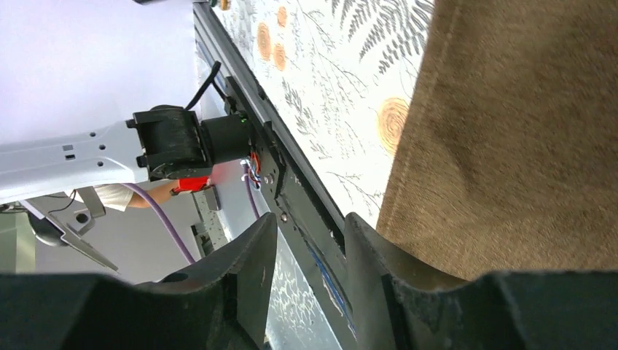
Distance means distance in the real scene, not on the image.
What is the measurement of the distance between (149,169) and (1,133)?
445mm

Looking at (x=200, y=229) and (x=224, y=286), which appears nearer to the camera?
(x=224, y=286)

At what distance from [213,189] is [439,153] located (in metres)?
0.778

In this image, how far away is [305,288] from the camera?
42.4 centimetres

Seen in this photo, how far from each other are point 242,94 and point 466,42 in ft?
1.184

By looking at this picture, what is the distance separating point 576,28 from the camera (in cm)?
10.5

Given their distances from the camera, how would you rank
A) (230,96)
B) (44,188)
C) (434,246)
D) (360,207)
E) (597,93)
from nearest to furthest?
(597,93), (434,246), (360,207), (44,188), (230,96)

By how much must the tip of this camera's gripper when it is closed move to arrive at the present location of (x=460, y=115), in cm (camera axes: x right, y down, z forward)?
(7.3, -4.9, 0.4)

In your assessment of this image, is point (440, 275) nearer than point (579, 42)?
Yes

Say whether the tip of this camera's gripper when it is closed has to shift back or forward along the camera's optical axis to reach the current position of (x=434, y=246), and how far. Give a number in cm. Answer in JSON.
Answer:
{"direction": "forward", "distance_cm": 4.6}

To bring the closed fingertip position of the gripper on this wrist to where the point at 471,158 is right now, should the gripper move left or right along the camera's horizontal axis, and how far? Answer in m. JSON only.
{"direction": "right", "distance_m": 0.079}

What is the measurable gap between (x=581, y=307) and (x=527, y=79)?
0.120 m

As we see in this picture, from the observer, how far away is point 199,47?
1.972ft

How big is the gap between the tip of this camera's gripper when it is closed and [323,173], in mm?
162

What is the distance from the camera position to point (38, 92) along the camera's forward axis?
55.4 centimetres

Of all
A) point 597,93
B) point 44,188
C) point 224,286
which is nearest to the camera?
point 224,286

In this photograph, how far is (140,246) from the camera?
1.958 meters

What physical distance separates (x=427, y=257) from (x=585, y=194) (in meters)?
0.101

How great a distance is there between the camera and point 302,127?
1.056 ft

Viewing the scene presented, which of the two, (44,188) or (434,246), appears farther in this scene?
(44,188)

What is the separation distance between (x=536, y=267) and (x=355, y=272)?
96 millimetres

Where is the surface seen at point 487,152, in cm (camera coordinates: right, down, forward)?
(8.2, -1.2, 14.7)

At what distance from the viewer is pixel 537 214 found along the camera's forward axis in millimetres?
136

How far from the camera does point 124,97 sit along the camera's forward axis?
2.114 feet

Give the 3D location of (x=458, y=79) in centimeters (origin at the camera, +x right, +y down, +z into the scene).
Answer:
(7.0, -4.7, 14.8)

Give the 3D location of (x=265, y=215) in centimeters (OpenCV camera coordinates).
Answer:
(-2.0, 1.6, 13.7)

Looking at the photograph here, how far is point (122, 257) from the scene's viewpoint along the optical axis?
1.895m
